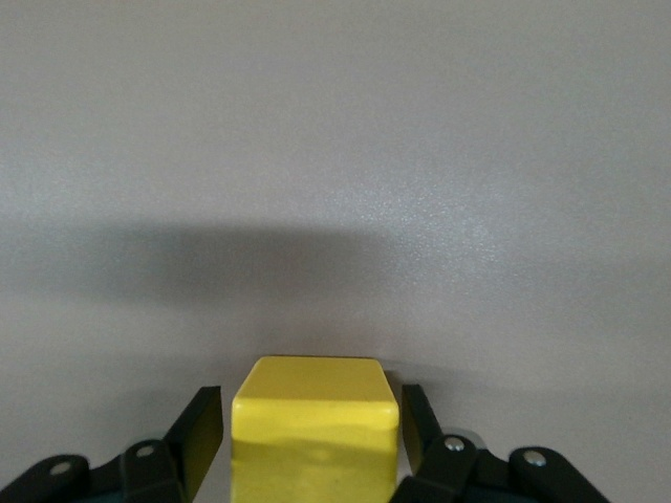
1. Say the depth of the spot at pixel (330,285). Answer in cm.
About 15.9cm.
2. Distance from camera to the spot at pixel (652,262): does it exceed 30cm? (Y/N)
N.
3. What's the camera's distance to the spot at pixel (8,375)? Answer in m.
0.158m or so.
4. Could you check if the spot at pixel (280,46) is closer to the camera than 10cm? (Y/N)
N.
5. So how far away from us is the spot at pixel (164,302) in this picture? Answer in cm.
It's 15.9cm away.
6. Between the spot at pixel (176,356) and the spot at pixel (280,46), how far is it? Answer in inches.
Looks like 5.1in.
